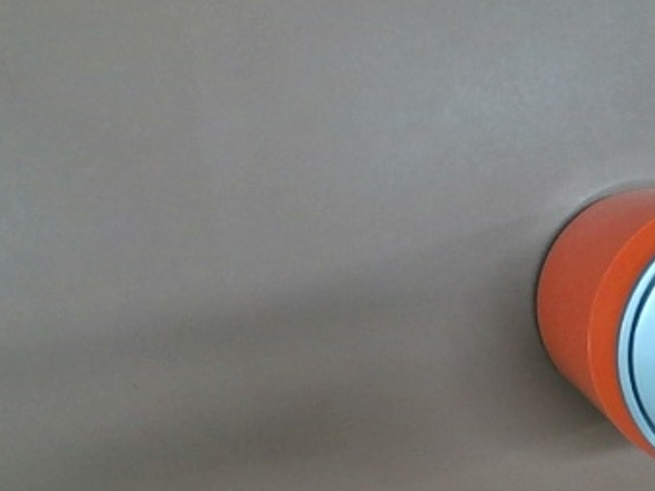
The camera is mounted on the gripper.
estimated depth of the surface at (341, 247) - 62 centimetres
distance the surface at (519, 285) to the surface at (178, 158) - 30 centimetres
depth to the surface at (324, 426) - 63 centimetres
d(the surface at (341, 247), the surface at (39, 168)) - 26 centimetres
the surface at (39, 168) depth estimate - 64 centimetres
